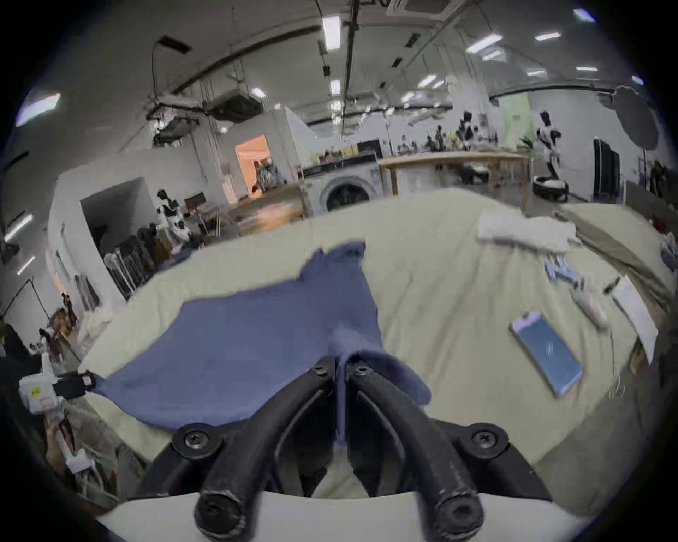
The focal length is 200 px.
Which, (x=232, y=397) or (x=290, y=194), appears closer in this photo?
(x=232, y=397)

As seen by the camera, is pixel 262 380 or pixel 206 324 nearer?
pixel 262 380

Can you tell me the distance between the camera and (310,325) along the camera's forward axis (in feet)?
1.213

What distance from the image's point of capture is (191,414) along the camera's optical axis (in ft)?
0.599

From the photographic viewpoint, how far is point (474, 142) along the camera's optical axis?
286.3 cm

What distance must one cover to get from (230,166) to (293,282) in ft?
23.112

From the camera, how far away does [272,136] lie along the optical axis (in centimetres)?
518.4

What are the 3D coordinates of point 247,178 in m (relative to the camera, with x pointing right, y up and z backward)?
(-3.151, 3.203, -5.963)

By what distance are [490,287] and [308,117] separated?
8.569m

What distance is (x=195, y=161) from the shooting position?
15.234 feet

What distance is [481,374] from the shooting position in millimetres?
206

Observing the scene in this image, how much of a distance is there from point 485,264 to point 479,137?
4447 mm

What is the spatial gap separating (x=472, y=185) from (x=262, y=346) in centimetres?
459.9

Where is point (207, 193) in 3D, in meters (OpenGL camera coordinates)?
(-4.150, 2.454, -5.188)

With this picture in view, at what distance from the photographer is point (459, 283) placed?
362 mm

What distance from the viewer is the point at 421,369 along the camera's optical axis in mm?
248

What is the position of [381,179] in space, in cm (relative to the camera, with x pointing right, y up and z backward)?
(33.4, 72.9, -145.9)

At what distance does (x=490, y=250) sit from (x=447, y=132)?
6.919 m

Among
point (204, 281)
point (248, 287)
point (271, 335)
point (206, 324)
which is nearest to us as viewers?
point (271, 335)

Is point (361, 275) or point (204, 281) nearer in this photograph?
point (361, 275)

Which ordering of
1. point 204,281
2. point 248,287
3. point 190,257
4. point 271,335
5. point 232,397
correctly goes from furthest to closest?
point 190,257 → point 204,281 → point 248,287 → point 271,335 → point 232,397

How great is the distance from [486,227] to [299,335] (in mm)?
581

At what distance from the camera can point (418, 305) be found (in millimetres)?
351
